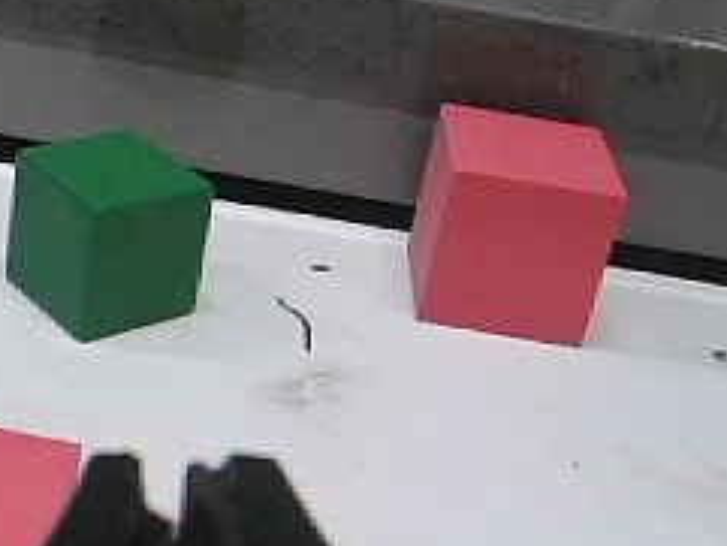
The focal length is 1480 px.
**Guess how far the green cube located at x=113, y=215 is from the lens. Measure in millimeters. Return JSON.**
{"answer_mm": 463}

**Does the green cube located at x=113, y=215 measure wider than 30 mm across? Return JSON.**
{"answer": true}

